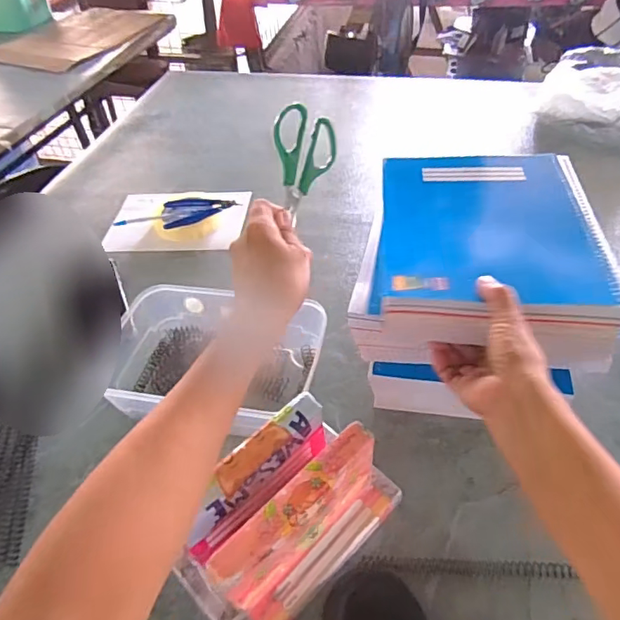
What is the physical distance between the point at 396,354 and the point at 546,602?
24.4 centimetres

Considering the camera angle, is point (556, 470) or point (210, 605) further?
point (210, 605)

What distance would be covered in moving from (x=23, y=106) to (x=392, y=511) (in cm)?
177.0

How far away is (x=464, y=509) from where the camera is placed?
0.479 meters

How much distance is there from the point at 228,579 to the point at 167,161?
851 millimetres

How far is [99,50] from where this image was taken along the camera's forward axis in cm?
193.2

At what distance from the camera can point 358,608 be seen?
408 millimetres

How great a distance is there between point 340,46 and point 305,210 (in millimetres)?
1087

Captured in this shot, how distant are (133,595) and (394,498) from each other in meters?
0.274

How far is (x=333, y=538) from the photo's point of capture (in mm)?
453

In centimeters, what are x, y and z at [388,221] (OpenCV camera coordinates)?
(8.4, -9.2, 52.7)

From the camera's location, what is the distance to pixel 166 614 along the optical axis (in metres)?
0.452

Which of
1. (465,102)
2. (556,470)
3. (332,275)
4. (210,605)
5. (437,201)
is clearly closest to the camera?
(556,470)

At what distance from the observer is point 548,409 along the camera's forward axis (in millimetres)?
324

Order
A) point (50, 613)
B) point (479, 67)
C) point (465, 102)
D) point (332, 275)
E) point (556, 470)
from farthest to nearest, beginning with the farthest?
point (479, 67)
point (465, 102)
point (332, 275)
point (556, 470)
point (50, 613)

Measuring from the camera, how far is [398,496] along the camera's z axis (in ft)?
1.572

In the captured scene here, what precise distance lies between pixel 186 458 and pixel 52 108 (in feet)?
5.637

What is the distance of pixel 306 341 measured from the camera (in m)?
0.620

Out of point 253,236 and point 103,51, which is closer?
point 253,236

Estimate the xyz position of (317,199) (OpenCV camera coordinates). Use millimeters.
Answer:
(16, -180, 829)

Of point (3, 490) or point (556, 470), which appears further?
point (3, 490)

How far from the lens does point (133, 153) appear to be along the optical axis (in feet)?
3.413

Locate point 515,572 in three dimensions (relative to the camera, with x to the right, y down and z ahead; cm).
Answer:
(17.9, 22.7, 43.2)
